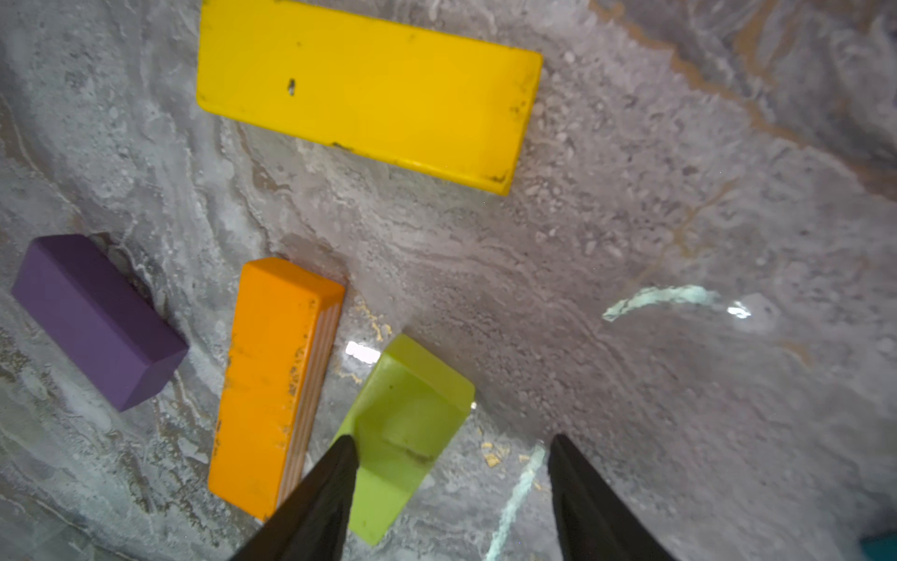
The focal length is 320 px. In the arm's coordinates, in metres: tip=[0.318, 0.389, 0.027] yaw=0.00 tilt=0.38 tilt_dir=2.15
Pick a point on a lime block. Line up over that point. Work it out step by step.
Lime block: at (412, 413)
Where the gripper would land: (450, 454)
Gap right in the picture ~ -0.010 m
Gap up in the picture ~ 0.013 m
Picture right, in the arm's axes = (cos(yaw), sin(yaw)) = (cos(0.00), sin(0.00)) = (1.000, 0.000)
Picture up, in the arm's axes = (-sin(yaw), cos(yaw)) = (0.000, 1.000)
Move = gap right * picture right + gap up * picture up = -0.010 * (1.000, 0.000) + 0.013 * (0.000, 1.000) = (-0.010, 0.013) m
New position = tip + move = (0.318, 0.389) + (-0.010, 0.013) = (0.308, 0.402) m
Length of the move = sqrt((-0.010)**2 + 0.013**2) = 0.016 m
Lined up before moving (within 0.02 m)? 0.016 < 0.02, so yes
